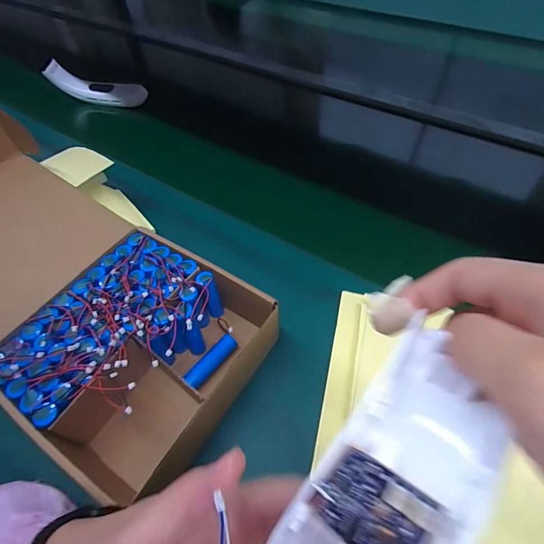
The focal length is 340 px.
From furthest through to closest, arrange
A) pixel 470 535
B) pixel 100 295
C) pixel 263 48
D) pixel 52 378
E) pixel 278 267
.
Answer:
pixel 263 48 → pixel 278 267 → pixel 100 295 → pixel 52 378 → pixel 470 535

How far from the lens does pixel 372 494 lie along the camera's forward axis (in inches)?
4.47

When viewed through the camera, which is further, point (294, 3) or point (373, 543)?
point (294, 3)

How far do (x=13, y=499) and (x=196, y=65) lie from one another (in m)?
1.056

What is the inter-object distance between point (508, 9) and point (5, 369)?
5.373 ft

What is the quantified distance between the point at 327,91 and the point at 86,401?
0.705 m

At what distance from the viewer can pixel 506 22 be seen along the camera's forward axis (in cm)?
116.8

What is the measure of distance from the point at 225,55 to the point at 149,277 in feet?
2.397

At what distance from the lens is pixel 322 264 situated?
16.35 inches

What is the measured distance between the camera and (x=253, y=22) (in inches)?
41.44

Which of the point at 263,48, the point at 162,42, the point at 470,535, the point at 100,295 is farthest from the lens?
the point at 263,48

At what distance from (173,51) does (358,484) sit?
1091 millimetres

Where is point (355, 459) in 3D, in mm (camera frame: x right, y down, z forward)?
(29, 64, 116)

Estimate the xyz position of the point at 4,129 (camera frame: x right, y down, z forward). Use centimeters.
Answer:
(-31.6, -16.8, 39.9)

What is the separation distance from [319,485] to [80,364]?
0.816ft

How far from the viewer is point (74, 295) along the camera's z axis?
1.102ft

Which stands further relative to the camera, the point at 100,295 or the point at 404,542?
the point at 100,295

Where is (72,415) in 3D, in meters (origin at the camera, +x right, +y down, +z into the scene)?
(-0.188, 0.135, 0.320)

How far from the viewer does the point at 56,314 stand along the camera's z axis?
0.327 m

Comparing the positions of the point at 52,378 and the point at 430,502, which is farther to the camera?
the point at 52,378

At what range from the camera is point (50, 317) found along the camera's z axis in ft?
1.067

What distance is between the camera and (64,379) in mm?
286

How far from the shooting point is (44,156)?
0.487 metres
